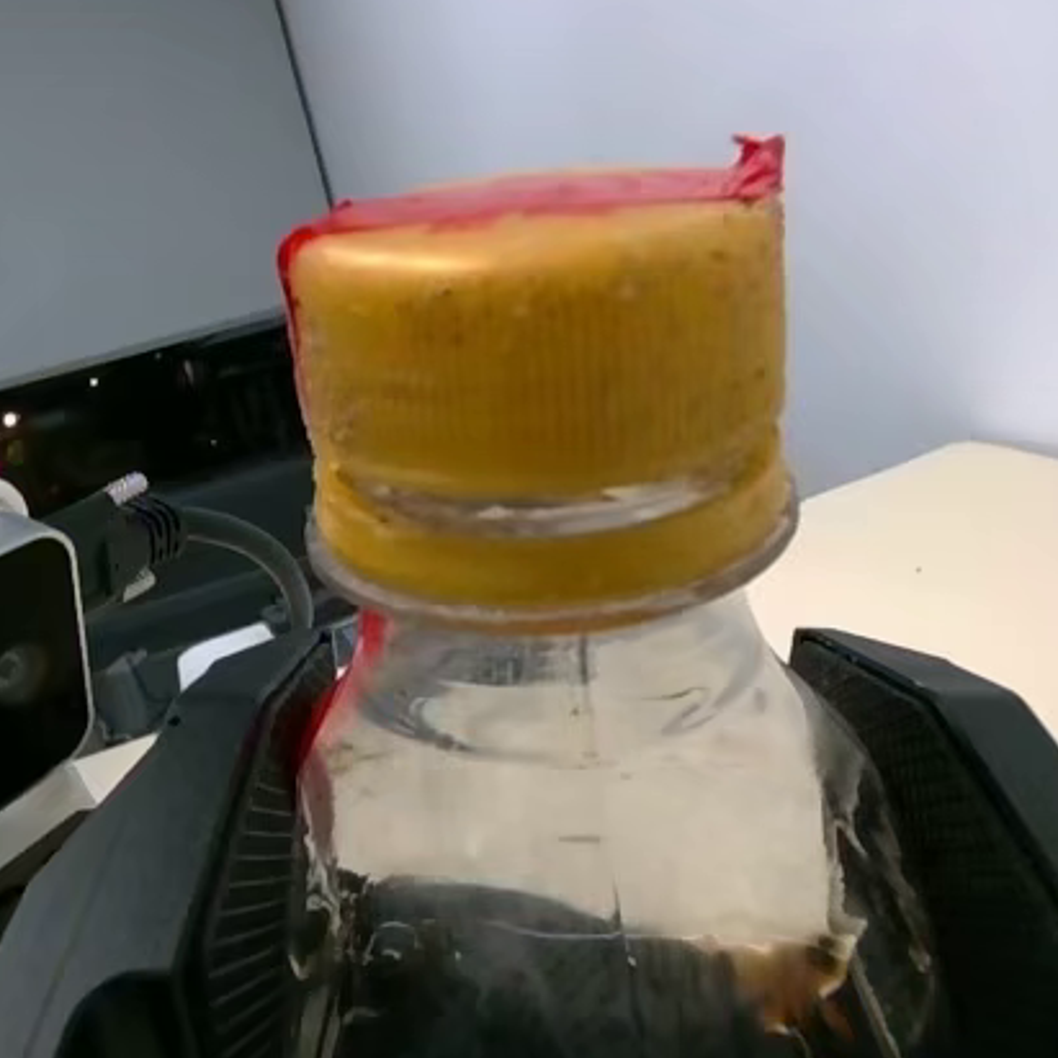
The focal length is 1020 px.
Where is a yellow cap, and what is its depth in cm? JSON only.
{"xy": [541, 389], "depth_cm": 5.9}
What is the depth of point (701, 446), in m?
0.063
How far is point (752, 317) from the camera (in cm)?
6.2
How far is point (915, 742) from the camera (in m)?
0.077
